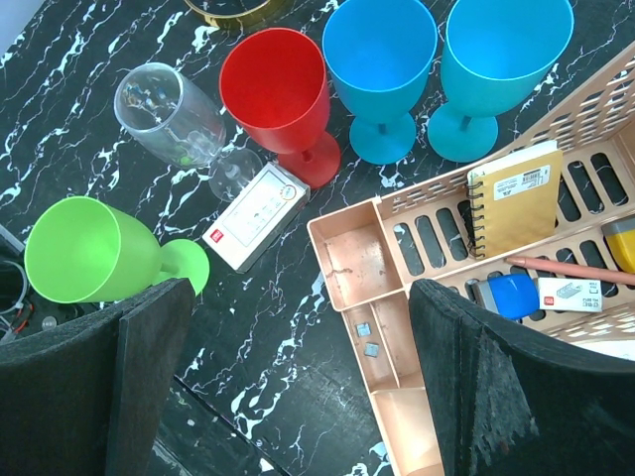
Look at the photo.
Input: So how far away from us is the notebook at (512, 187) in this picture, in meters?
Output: 0.341 m
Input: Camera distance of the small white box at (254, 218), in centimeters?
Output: 41.5 cm
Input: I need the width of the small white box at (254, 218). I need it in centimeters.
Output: 6.0 cm
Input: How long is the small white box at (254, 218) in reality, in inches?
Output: 4.5 in
